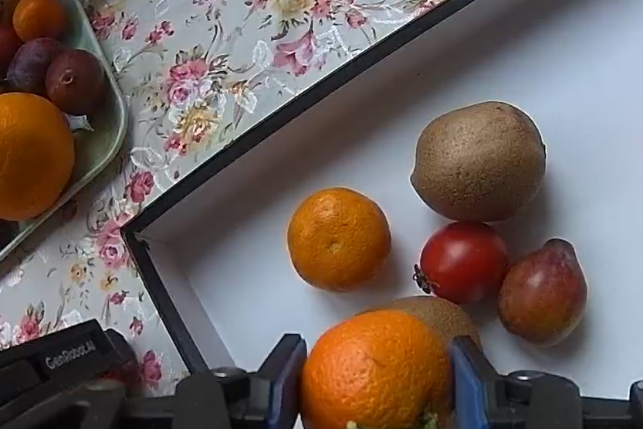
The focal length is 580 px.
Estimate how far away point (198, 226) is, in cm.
26.8
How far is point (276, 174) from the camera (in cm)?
27.1
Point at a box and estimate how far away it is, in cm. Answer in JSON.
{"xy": [636, 28], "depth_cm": 26.3}
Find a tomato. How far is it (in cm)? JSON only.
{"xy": [465, 260], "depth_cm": 22.4}
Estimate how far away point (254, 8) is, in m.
0.30
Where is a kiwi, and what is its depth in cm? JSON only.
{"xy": [476, 162], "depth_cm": 21.4}
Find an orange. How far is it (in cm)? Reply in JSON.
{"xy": [374, 373], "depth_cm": 11.8}
